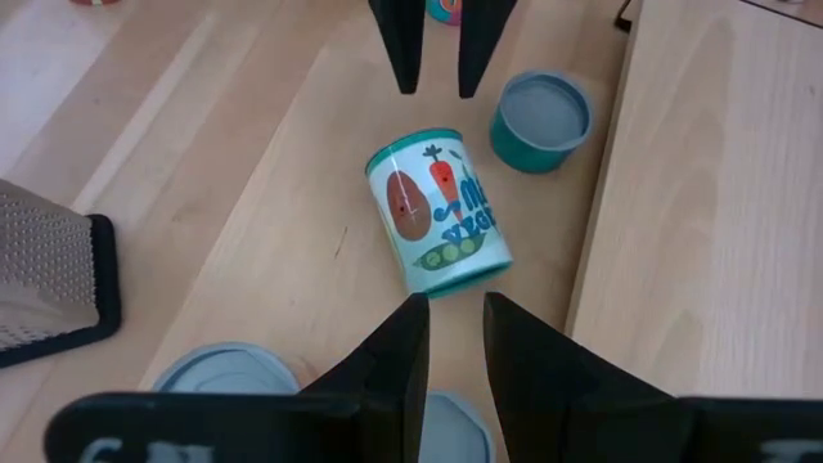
1. For the grater at pixel (58, 264), what's the left/right correction for the gripper, in m?
Left: 0.194 metres
2. Estimate the left/right move needed to align the gripper with the teal can at pixel (542, 122). (in m)
Right: 0.076 metres
3. What advance is still needed to bring the fingertips level with the grater at pixel (58, 264), in m?
About 0.097 metres
4. How far ahead of the fingertips is the teal can at pixel (542, 122), measured along the gripper's pointing direction, in m?
About 0.196 metres
